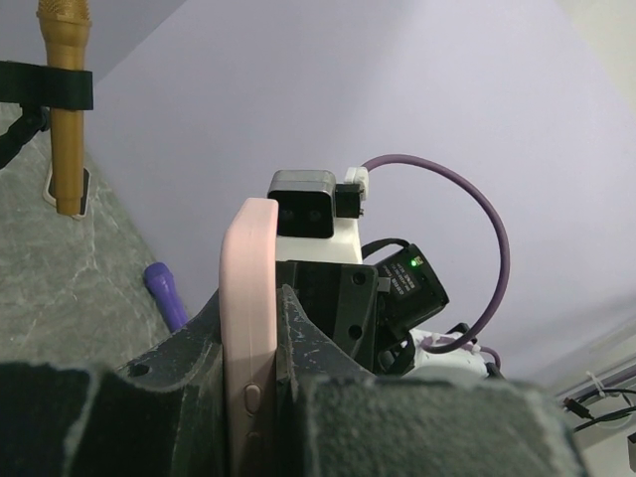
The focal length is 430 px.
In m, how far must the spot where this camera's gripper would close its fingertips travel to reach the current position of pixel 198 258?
0.761

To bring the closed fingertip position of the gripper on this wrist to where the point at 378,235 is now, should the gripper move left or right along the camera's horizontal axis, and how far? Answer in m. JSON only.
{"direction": "right", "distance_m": 0.134}

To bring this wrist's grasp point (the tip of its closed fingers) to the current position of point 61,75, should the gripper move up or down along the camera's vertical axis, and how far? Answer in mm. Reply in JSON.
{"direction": "up", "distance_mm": 181}

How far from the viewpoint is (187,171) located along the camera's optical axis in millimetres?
862

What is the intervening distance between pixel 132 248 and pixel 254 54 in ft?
1.462

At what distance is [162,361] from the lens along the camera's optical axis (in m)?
0.078

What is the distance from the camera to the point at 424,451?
3.1cm

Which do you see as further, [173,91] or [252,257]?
[173,91]

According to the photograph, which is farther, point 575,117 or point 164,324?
point 575,117

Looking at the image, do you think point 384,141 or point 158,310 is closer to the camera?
point 158,310

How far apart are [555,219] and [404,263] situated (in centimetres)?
59.6

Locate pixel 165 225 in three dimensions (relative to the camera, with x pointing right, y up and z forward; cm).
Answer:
(-32.1, 2.8, 87.6)

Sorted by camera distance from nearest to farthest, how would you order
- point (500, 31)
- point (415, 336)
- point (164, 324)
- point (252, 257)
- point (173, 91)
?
point (252, 257) → point (415, 336) → point (164, 324) → point (500, 31) → point (173, 91)

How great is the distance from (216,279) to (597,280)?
0.721 metres

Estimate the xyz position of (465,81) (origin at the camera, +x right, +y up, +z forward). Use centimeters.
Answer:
(26.5, 28.4, 80.5)

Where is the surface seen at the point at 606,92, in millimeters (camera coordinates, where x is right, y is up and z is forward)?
(503, 255, 797)

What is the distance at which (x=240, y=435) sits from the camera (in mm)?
102

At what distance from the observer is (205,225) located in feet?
2.840

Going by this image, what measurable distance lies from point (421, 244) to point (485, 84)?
310 millimetres

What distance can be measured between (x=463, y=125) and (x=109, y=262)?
67.6 cm

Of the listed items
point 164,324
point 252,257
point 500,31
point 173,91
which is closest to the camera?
point 252,257

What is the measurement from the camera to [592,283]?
827 millimetres

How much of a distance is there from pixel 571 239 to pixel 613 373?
0.233m

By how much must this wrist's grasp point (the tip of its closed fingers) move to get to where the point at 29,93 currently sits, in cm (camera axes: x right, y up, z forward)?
(-26.9, 16.4, 25.4)

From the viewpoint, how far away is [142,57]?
2.828 feet

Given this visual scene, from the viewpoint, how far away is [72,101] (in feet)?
1.353

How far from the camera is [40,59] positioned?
0.728m
